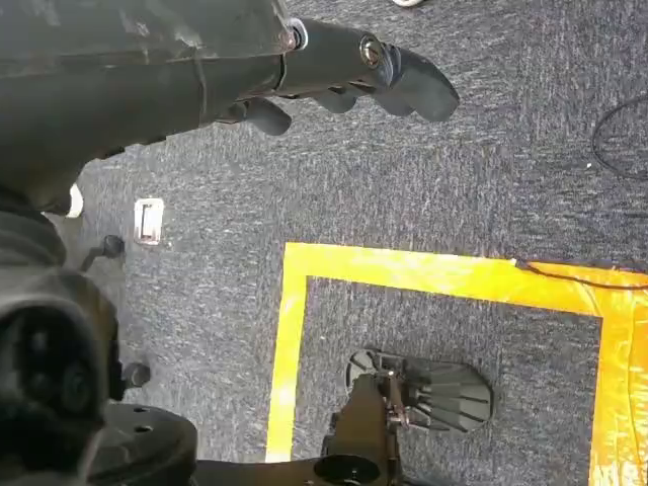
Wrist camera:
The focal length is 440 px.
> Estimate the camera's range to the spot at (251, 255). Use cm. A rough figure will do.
95 centimeters
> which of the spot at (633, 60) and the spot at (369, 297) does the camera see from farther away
The spot at (369, 297)
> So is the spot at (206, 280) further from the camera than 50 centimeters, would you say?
Yes
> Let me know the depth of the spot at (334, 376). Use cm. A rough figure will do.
81 centimeters
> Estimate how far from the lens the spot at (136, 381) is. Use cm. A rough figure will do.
113 centimeters
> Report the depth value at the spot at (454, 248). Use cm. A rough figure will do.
70 centimeters
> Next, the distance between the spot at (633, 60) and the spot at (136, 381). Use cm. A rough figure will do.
121 centimeters
